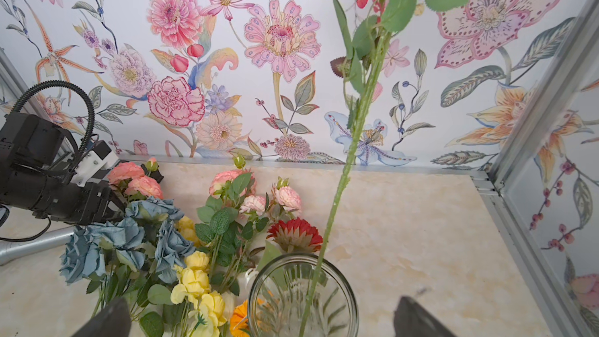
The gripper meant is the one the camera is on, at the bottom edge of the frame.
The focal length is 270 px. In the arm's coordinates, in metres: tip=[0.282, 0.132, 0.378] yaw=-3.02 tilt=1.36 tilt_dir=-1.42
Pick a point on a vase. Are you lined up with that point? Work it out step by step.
Vase: pixel (271, 329)
Spot straight below the gripper: below the image
Error right in the image ~ -0.013 m
Error up in the image ~ 0.066 m
Image right, in the arm's axes = (cos(yaw), sin(yaw)) = (cos(-3.02), sin(-3.02)) = (-0.993, -0.121)
Image up, in the arm's axes = (-sin(yaw), cos(yaw)) = (0.121, -0.993)
Move = error right * image right + error up * image up = -0.013 * (-0.993, -0.121) + 0.066 * (0.121, -0.993) = (0.021, -0.064) m
New position = tip + move = (0.282, 0.132) + (0.021, -0.064) = (0.303, 0.068) m
Distance to move = sqrt(0.021**2 + (-0.064)**2) = 0.067 m
Lined up (within 0.02 m)? 0.067 >= 0.02, so no
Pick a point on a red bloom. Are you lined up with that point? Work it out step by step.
Red bloom: pixel (296, 235)
Spot straight below the gripper: below the image
Error right in the image ~ 0.021 m
Error up in the image ~ 0.251 m
Image right, in the arm's axes = (cos(yaw), sin(yaw)) = (cos(-3.02), sin(-3.02)) = (-0.993, -0.121)
Image up, in the arm's axes = (-sin(yaw), cos(yaw)) = (0.121, -0.993)
Move = error right * image right + error up * image up = 0.021 * (-0.993, -0.121) + 0.251 * (0.121, -0.993) = (0.010, -0.252) m
New position = tip + move = (0.282, 0.132) + (0.010, -0.252) = (0.292, -0.120) m
Distance to move = sqrt(0.010**2 + (-0.252)**2) = 0.252 m
Lined up (within 0.02 m)? 0.252 >= 0.02, so no
